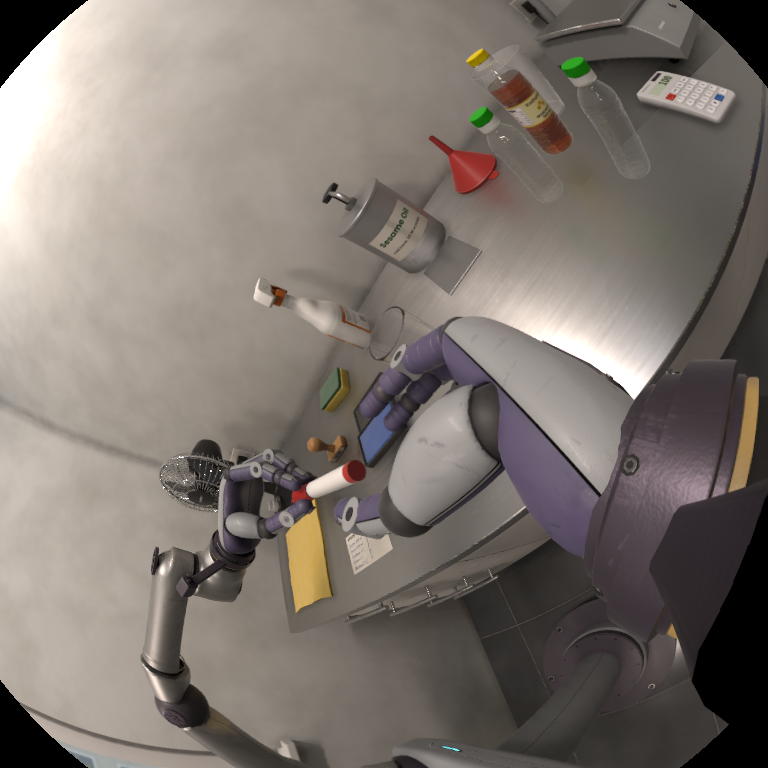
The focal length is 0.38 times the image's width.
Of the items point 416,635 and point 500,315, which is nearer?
point 500,315

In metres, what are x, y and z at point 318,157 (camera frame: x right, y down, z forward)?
(-0.140, -0.485, 0.484)

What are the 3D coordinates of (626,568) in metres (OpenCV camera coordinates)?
(0.040, 0.031, 0.029)

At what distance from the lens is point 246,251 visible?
571 millimetres

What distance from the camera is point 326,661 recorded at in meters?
0.65

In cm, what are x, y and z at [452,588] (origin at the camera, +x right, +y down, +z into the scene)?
(23.6, 70.6, 81.9)

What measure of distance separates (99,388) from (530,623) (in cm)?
182.2

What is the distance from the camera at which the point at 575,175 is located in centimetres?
27.3

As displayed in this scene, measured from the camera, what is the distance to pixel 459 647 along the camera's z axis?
0.89 meters

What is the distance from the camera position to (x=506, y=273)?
357 millimetres

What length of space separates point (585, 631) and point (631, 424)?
3.954ft

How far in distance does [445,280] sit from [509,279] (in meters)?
0.13

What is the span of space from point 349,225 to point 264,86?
0.41m

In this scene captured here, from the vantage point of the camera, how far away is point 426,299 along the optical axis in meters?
0.50

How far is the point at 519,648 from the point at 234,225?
5.795ft

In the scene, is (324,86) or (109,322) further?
(109,322)

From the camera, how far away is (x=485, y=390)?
0.08 m

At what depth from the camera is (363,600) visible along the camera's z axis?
401 millimetres

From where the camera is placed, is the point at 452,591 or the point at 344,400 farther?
the point at 452,591

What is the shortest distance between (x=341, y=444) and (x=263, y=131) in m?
0.69

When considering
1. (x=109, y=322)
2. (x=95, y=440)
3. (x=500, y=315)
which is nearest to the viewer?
(x=500, y=315)

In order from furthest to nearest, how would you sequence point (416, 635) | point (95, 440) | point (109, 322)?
point (416, 635) → point (95, 440) → point (109, 322)

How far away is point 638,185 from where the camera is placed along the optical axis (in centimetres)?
19.2
